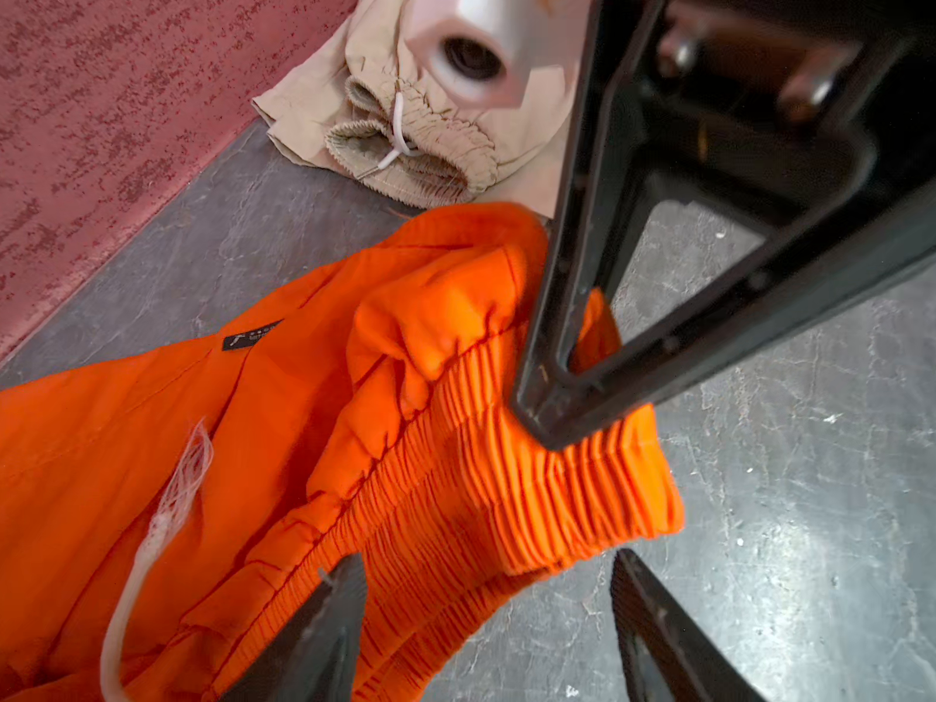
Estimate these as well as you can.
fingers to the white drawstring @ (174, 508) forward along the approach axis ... 3.5 in.
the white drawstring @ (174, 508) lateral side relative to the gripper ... Left.
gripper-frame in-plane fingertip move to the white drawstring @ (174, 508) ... 6.3 in left; 2.8 in down.
